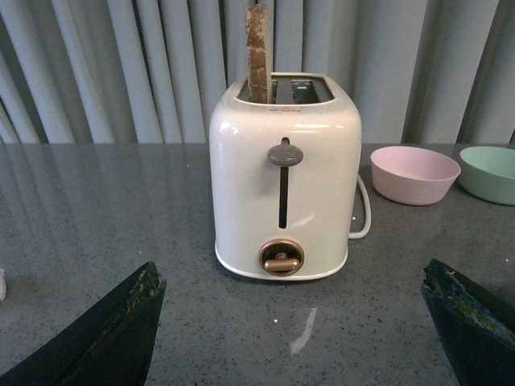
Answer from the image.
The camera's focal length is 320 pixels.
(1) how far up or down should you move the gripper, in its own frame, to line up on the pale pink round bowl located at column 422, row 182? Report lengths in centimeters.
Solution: Move the gripper 11 centimeters down.
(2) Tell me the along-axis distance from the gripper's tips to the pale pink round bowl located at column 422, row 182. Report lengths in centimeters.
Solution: I'd say 27 centimeters.
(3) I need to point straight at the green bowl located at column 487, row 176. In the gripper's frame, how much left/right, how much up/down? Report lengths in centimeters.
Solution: It's 29 centimeters right and 11 centimeters down in the gripper's frame.
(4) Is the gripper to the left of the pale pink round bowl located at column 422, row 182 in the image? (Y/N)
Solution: Y
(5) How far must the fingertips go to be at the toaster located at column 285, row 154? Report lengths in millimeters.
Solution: Looks like 113 millimeters.
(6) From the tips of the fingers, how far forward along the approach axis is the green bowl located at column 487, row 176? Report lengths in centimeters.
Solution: About 30 centimeters along the axis.
